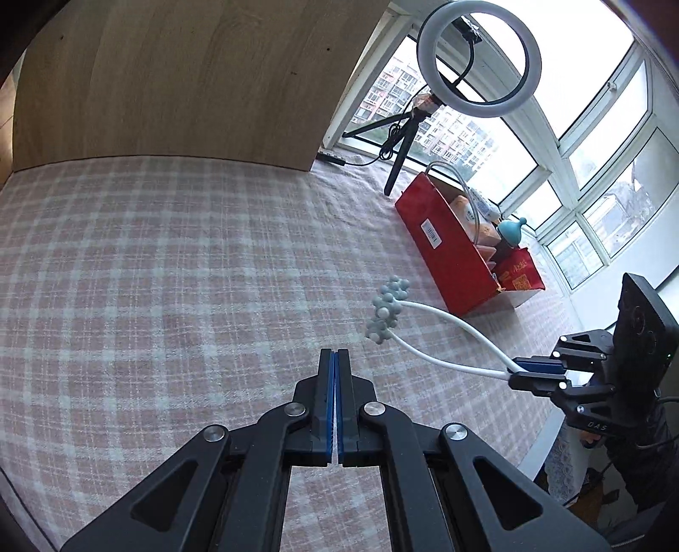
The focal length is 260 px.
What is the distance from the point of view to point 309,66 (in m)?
0.27

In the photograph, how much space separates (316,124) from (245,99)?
4.70 inches

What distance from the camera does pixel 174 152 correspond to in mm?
283

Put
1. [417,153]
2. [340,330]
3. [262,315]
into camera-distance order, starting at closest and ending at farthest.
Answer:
1. [262,315]
2. [340,330]
3. [417,153]

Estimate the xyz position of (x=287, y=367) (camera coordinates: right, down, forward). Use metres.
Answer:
(-0.042, 0.069, 0.218)

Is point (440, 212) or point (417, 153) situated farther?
point (417, 153)

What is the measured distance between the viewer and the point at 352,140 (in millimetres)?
533

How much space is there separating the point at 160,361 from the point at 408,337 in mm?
266

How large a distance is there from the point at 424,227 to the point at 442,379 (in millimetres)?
247

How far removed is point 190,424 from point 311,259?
0.709ft

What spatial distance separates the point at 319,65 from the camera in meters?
0.27

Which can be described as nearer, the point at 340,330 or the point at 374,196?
the point at 340,330

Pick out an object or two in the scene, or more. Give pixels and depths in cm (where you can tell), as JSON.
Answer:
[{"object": "red box", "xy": [450, 255], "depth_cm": 36.9}, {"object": "tripod", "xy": [405, 146], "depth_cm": 43.6}, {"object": "massager", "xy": [450, 344], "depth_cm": 33.4}, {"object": "tall wooden board", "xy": [170, 81]}]

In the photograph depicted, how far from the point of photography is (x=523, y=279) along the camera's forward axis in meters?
0.46

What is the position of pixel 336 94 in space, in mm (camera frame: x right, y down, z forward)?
(2, -292, 316)

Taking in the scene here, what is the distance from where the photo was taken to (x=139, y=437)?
127 mm

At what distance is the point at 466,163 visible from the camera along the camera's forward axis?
713mm

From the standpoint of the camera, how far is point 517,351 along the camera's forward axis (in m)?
0.42
